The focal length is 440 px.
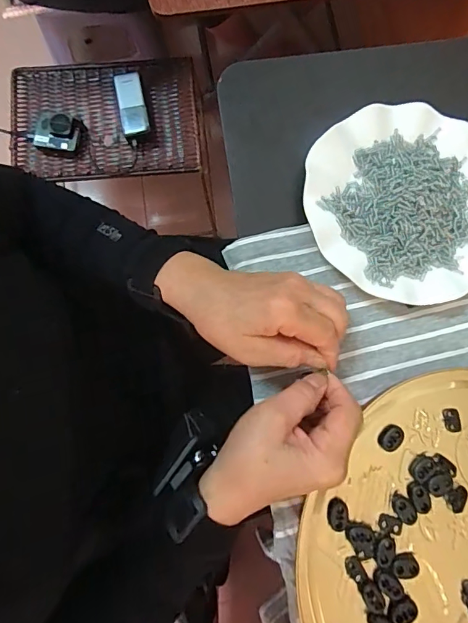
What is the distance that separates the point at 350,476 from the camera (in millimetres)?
390

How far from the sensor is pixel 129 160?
2.721 feet

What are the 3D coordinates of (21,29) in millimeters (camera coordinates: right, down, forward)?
(-492, -653, 911)

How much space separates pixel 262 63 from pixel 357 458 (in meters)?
0.372

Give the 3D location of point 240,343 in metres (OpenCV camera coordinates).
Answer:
(0.004, 0.019, 0.328)

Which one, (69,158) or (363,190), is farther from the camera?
(69,158)

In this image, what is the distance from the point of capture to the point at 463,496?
0.388 meters

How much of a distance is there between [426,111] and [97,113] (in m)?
0.686

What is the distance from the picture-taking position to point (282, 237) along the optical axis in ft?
1.297

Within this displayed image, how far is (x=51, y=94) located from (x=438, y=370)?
2.834 feet

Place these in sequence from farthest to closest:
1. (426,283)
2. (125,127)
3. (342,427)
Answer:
(125,127), (426,283), (342,427)

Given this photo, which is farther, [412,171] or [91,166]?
[91,166]

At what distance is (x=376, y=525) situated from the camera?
0.389 m

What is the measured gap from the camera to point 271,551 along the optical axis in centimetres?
39.2

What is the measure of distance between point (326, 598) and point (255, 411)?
0.562 ft

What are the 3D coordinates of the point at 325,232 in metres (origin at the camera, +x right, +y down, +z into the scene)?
(0.081, -0.073, 0.384)

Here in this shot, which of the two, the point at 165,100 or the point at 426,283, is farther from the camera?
the point at 165,100

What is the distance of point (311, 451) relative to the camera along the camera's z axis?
1.022 feet

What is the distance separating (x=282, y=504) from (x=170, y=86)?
2.536 feet

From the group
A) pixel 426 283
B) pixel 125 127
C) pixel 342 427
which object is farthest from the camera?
pixel 125 127

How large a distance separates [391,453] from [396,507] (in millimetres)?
39

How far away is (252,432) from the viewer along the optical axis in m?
0.320

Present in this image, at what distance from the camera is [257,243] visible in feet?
1.298
